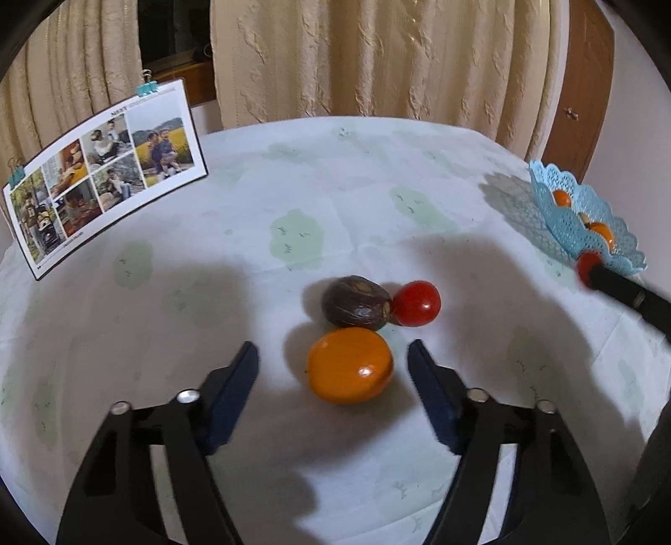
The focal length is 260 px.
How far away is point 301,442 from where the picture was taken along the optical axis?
0.11 metres

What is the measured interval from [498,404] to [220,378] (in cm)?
9.5

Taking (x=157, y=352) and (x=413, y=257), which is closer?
(x=157, y=352)

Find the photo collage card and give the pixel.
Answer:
(105, 176)

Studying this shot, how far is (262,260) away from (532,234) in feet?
0.91

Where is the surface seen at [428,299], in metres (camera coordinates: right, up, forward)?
(0.054, -0.013, 0.138)

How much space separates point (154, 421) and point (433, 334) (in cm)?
14.8

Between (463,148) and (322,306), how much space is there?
0.42 meters

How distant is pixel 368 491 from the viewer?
0.09 m

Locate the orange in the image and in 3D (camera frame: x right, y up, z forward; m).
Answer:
(350, 366), at (0.007, -0.038, 0.105)

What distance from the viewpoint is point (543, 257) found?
19.7 centimetres

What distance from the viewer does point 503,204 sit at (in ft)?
0.84

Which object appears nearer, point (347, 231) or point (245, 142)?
point (347, 231)

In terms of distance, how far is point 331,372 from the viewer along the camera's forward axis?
105 millimetres

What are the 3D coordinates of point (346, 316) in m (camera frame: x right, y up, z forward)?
(0.006, -0.020, 0.128)

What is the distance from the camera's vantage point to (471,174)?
30.4cm

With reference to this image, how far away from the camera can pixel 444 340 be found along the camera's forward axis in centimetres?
14.4

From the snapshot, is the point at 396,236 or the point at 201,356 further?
the point at 396,236

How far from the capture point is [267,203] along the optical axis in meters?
0.24
